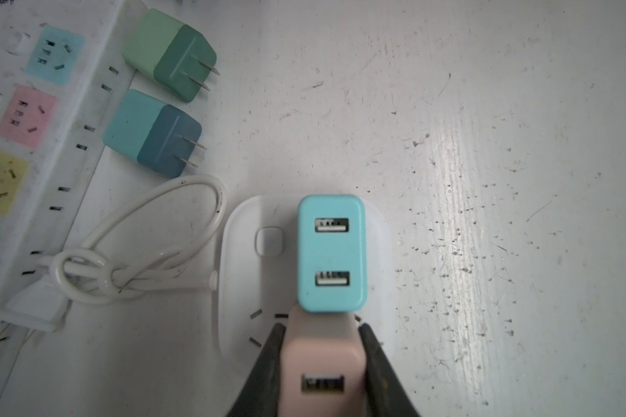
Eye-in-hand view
(1) In the real world, how wide is the teal charger at <333, 282>? [centimetres] Format: JSON
Solution: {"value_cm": 2.5}
(2) I want to know how far the green charger at <172, 54> is from the camera. [centimetres] Format: JSON
Solution: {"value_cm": 16.0}
